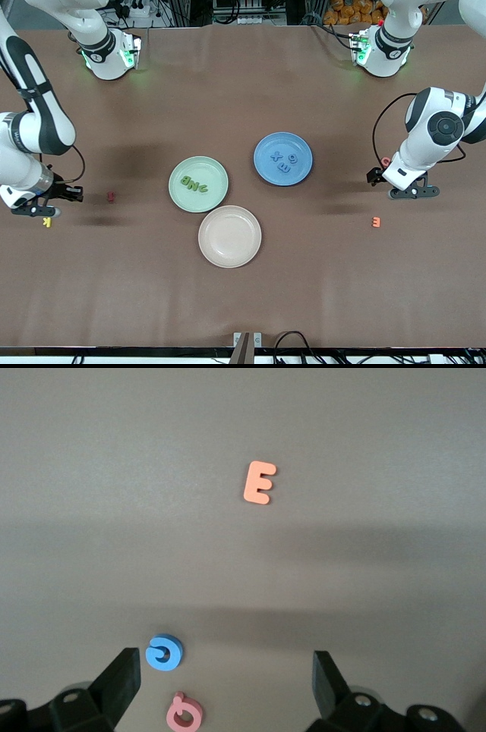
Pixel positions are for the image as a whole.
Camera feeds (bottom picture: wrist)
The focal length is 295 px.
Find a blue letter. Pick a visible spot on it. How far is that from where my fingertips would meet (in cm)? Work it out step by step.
Where the fingertips would meet: at (227, 664), depth ~ 16.4 cm
Blue letter: at (163, 652), depth ~ 26.0 cm
Forward = object depth - fingertip depth = 26.0 - 16.4 = 9.6 cm
Right of the fingertips ~ -6.2 cm
Down from the fingertips ~ 2.5 cm
Straight-line distance = sqrt(forward**2 + right**2 + down**2) = sqrt(9.6**2 + (-6.2)**2 + 2.5**2) = 11.7 cm
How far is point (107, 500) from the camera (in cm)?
25.0
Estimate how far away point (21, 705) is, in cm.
9.9
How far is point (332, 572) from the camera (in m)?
0.245
